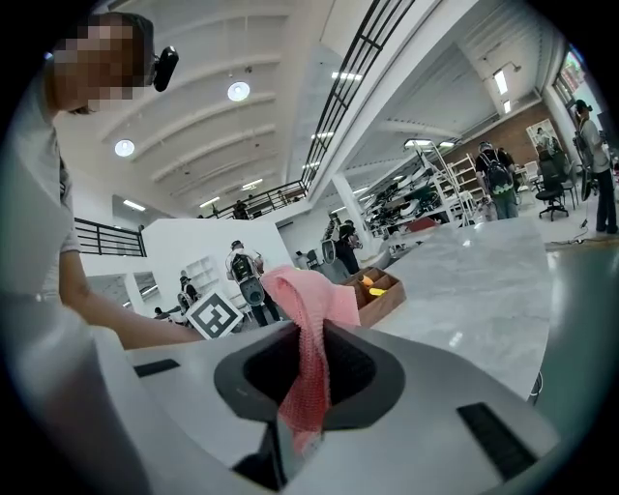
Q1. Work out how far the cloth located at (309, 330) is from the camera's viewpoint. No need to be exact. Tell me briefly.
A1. Close to 0.1 m.

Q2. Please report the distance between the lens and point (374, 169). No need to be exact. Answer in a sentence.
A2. That's 4.2 m.

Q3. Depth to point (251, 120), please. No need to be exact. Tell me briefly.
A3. Around 3.4 m.

